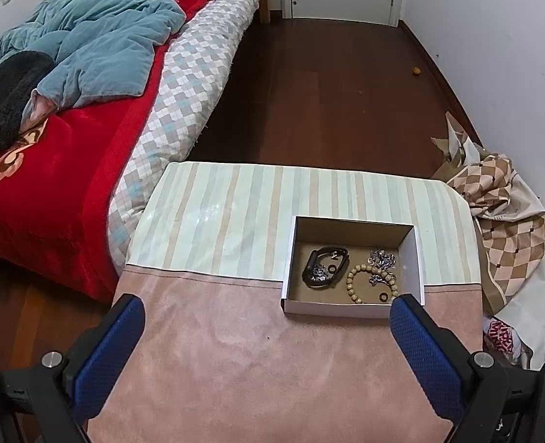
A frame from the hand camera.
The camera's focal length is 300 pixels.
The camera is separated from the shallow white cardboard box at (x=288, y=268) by 37 cm.
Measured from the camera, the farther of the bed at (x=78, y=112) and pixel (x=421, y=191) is the bed at (x=78, y=112).
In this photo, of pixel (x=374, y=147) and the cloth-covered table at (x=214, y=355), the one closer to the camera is the cloth-covered table at (x=214, y=355).
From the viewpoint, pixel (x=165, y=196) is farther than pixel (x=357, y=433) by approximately 21 cm.
